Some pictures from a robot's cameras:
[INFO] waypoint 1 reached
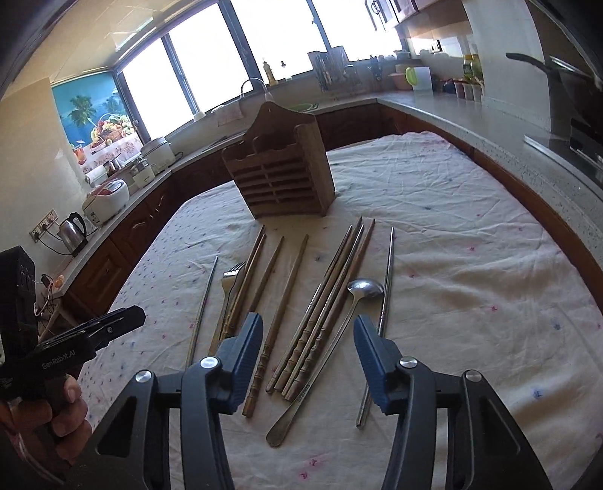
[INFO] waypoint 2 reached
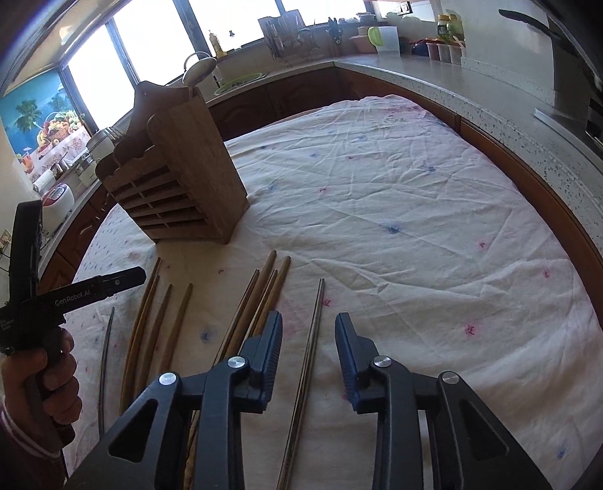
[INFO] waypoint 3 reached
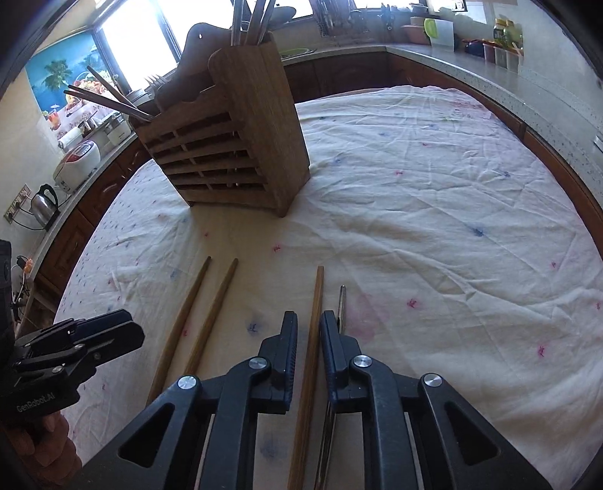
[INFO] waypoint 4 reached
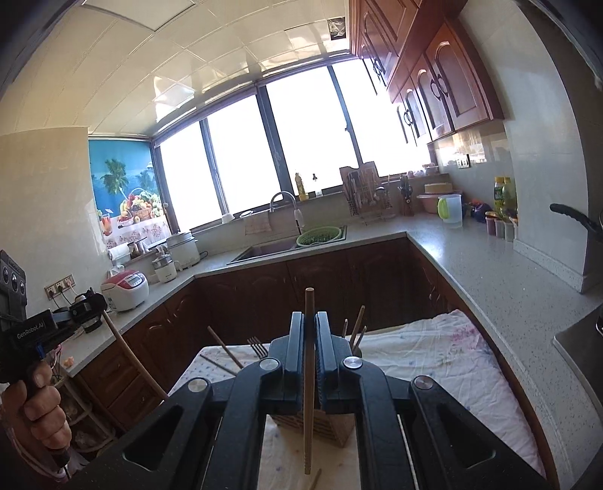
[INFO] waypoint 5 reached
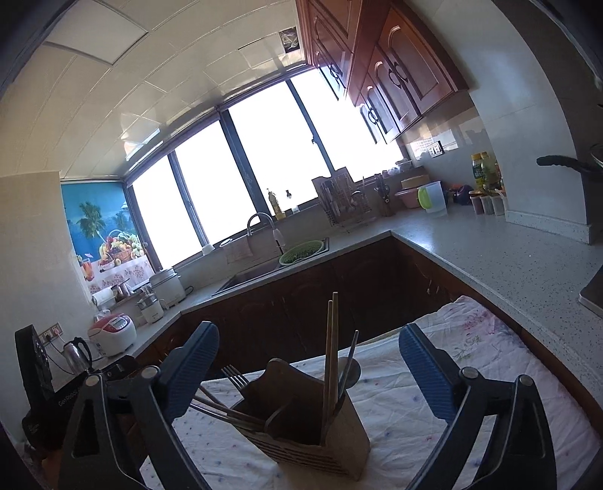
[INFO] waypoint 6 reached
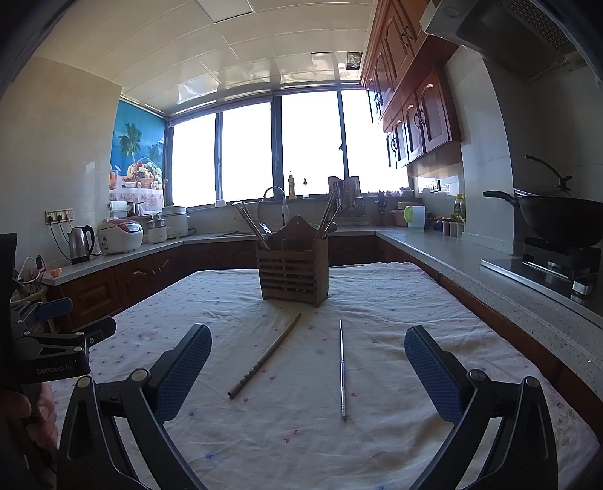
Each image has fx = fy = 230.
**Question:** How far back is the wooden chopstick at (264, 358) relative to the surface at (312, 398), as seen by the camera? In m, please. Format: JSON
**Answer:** {"estimate_m": 0.075}

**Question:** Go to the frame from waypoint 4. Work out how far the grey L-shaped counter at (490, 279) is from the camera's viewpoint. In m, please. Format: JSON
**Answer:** {"estimate_m": 0.501}

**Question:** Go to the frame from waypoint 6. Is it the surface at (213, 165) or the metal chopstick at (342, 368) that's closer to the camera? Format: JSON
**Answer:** {"estimate": "metal chopstick at (342, 368)"}

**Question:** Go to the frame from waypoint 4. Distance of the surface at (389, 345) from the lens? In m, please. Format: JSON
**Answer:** {"estimate_m": 0.492}

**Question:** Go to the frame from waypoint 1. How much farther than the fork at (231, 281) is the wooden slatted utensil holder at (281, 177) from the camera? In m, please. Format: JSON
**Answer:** {"estimate_m": 0.043}

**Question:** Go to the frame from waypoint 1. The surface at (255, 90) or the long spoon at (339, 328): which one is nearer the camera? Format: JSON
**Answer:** {"estimate": "long spoon at (339, 328)"}

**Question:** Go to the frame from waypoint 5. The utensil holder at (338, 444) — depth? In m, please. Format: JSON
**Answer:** {"estimate_m": 0.179}

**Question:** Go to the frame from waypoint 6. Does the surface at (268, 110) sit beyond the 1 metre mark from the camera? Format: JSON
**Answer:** {"estimate": true}

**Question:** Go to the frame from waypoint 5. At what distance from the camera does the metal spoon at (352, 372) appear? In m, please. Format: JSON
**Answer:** {"estimate_m": 0.221}

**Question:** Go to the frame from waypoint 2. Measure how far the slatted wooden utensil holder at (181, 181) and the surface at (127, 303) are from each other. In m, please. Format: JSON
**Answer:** {"estimate_m": 0.166}

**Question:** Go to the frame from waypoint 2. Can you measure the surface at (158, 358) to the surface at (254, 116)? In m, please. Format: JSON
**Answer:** {"estimate_m": 1.201}

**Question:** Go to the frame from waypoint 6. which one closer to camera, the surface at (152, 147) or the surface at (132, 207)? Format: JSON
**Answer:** {"estimate": "surface at (132, 207)"}

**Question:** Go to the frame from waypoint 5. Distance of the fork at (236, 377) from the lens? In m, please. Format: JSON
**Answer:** {"estimate_m": 0.286}

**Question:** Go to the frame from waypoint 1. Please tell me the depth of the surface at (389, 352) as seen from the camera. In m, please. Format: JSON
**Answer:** {"estimate_m": 0.080}

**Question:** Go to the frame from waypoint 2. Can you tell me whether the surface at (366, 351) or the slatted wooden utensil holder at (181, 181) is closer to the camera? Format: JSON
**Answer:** {"estimate": "surface at (366, 351)"}

